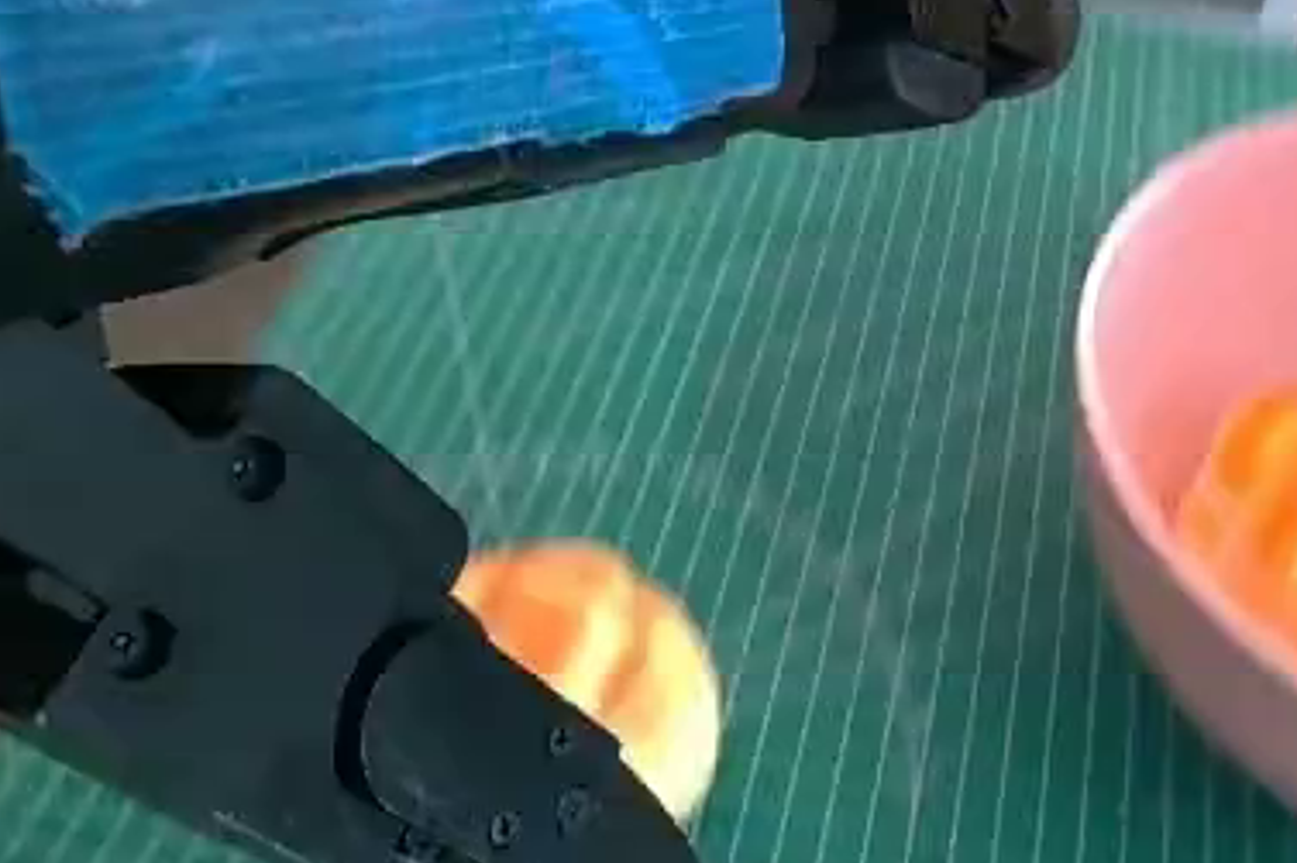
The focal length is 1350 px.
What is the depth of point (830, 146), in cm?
46.6
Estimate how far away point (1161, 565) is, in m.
0.248
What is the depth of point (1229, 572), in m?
0.312
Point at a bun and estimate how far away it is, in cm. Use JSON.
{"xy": [600, 668], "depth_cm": 28.9}
